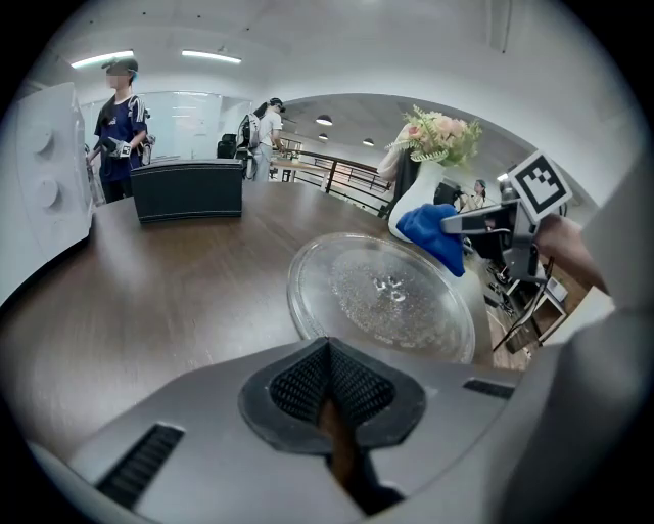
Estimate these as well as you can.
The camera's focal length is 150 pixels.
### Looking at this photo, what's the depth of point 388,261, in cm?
24.7 centimeters

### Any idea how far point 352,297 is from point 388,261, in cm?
11.8 centimeters

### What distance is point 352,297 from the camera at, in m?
0.166 meters

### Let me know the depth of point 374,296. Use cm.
17.6 centimeters

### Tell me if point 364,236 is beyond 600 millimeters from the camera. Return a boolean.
false

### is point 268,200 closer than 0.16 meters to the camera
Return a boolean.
false

